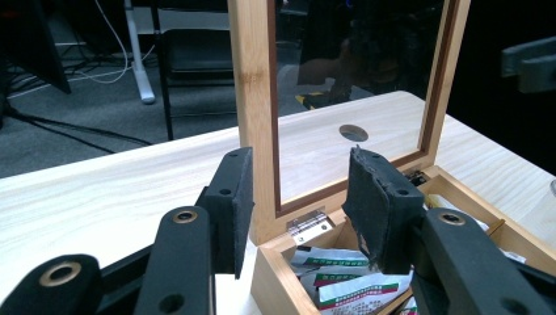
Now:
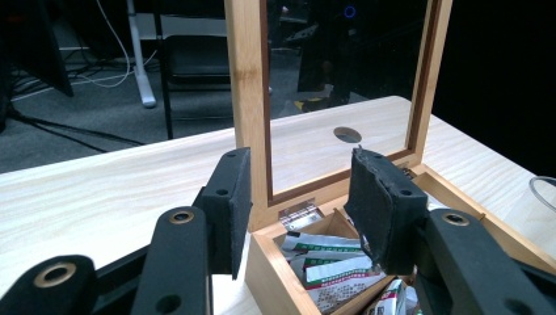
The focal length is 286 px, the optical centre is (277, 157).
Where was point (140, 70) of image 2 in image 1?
[139, 65]
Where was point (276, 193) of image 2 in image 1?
[284, 203]
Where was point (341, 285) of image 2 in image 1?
[356, 303]
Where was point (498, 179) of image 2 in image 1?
[511, 177]
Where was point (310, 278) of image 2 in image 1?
[323, 298]
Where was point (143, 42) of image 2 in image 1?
[141, 37]
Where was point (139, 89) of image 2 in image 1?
[138, 85]
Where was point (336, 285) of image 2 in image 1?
[350, 304]
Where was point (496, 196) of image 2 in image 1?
[509, 196]
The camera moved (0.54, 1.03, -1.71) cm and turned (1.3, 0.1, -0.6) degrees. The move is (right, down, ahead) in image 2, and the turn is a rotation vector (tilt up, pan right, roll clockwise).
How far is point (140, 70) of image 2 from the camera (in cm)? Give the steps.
In image 1: (139, 65)
Lens distortion: small
With the camera's turn undone = (139, 65) rotated by (-1.3, -0.1, 0.6) degrees = (140, 71)
Shift in y = 71 - 70 = 1 px, too small to triangulate
Depth by eye ≈ 169.6 cm
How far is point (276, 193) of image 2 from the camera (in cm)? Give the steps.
In image 1: (284, 203)
Lens distortion: small
With the camera's turn undone = (284, 203) rotated by (-1.3, -0.1, 0.6) degrees = (283, 210)
Shift in y = 210 - 193 = 17 px
Pixels from centre = 210 - 157 = 53 px
Depth = (focal length * move down - pixels from centre * move ahead) / shift = (286 * 1.03 - 53 * (-1.71)) / 17 = (294.58 - (-90.63)) / 17 = 385.21 / 17 = 22.7 cm
